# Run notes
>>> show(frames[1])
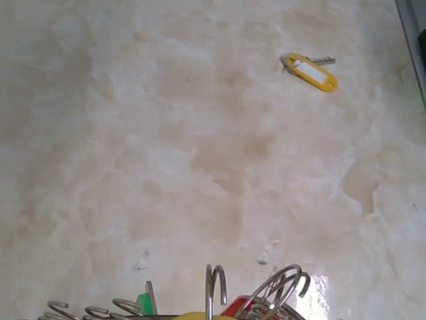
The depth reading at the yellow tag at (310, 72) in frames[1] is 35.0 cm.
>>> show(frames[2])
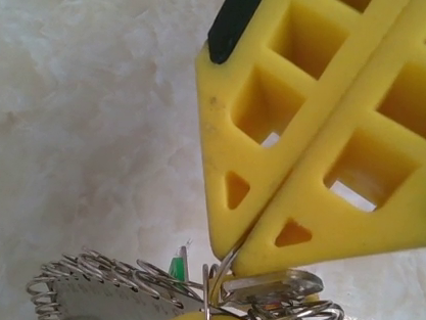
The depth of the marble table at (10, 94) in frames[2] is 29.4 cm.
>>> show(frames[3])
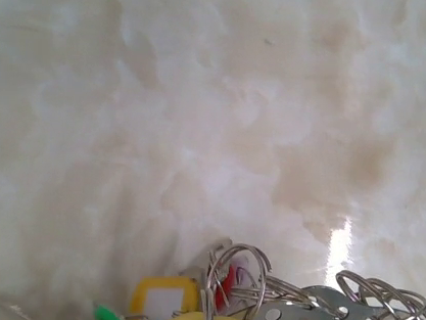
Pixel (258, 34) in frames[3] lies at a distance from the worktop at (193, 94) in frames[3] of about 4.9 cm.
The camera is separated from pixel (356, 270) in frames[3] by 17.8 cm.
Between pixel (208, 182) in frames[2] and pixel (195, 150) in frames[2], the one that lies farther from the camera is pixel (195, 150) in frames[2].
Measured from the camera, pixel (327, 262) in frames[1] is 24.8 cm away.
